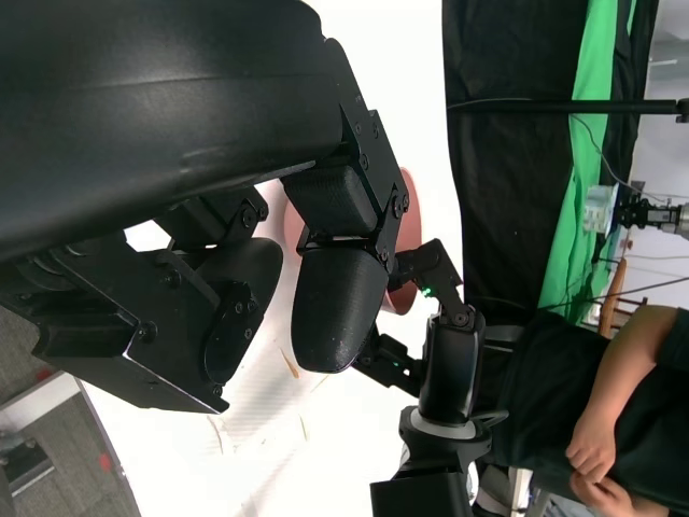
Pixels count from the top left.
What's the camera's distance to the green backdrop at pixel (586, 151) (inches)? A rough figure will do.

Roughly 34in

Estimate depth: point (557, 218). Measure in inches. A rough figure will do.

Roughly 36in

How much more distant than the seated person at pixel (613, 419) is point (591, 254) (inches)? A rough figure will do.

Roughly 16in

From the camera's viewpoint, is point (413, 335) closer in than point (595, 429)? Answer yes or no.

Yes

